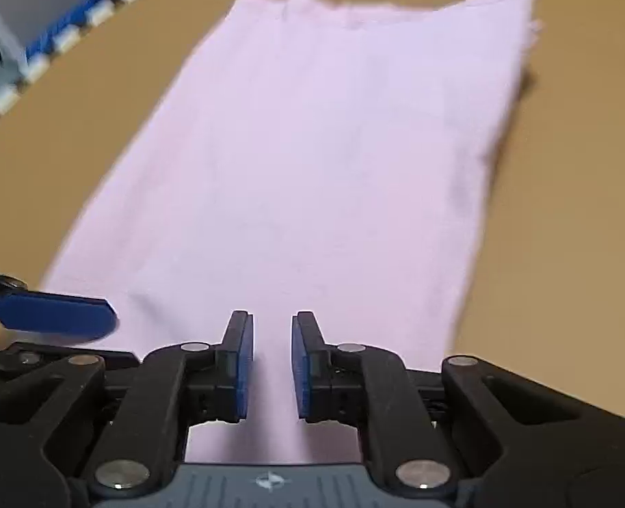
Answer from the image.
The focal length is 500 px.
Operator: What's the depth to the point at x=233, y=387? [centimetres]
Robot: 9.7 cm.
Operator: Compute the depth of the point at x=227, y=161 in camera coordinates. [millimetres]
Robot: I'd estimate 285 mm.
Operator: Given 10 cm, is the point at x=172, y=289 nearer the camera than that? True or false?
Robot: false
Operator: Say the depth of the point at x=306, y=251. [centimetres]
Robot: The depth is 24.4 cm.
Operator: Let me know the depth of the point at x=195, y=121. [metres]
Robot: It's about 0.309 m away.
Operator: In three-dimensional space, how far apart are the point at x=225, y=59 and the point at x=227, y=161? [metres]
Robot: 0.095 m or so.
